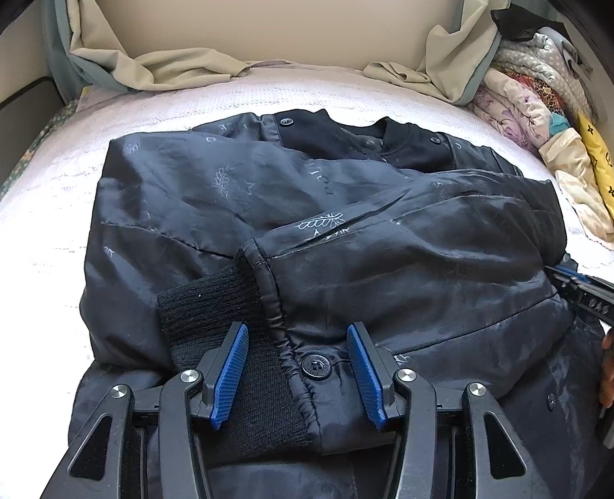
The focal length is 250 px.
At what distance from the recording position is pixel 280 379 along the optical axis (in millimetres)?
95

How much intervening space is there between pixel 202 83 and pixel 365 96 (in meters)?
0.362

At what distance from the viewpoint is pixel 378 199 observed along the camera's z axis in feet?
0.455

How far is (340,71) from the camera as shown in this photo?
2.007ft

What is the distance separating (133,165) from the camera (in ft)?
0.440

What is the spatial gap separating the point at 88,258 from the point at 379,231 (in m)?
0.162

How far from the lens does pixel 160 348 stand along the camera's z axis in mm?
97

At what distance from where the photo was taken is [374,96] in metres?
0.459

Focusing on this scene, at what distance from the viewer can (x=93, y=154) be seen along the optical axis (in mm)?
279

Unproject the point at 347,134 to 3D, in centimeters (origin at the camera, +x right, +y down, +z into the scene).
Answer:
(4.5, -12.8, 25.5)

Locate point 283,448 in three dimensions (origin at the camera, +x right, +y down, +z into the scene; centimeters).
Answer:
(-0.8, 7.9, 7.6)

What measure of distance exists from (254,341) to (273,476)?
0.063 m

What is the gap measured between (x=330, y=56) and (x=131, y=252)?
813mm

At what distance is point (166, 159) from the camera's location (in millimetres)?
144

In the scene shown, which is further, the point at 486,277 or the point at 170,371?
the point at 486,277

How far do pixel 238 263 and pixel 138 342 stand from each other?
0.064 meters

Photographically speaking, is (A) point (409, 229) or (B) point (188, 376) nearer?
(B) point (188, 376)

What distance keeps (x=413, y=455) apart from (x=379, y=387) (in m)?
0.029

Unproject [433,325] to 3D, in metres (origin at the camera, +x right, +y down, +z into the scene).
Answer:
(0.066, 0.038, 0.114)

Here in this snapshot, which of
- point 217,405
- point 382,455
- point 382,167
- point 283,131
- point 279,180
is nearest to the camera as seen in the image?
point 217,405

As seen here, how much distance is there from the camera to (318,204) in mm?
155

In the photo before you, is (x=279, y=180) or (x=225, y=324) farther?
(x=279, y=180)

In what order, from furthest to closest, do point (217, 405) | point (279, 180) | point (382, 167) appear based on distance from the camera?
point (382, 167) > point (279, 180) > point (217, 405)
